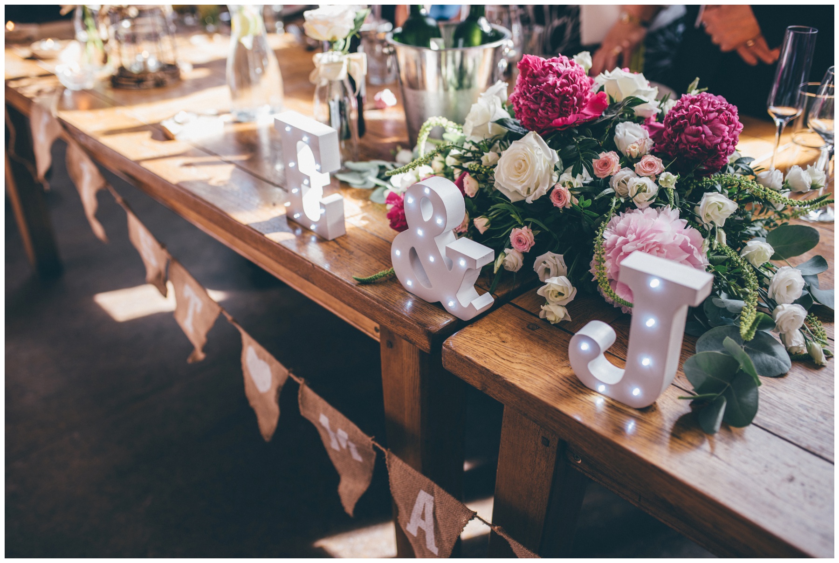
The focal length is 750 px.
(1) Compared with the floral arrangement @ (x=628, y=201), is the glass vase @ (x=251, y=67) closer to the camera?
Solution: no
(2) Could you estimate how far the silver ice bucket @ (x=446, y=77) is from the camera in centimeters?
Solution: Measured from the camera, the silver ice bucket @ (x=446, y=77) is 112.8 cm away.
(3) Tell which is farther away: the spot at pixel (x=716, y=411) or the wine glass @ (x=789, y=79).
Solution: Of the spot at pixel (x=716, y=411) and the wine glass @ (x=789, y=79), the more remote from the camera is the wine glass @ (x=789, y=79).
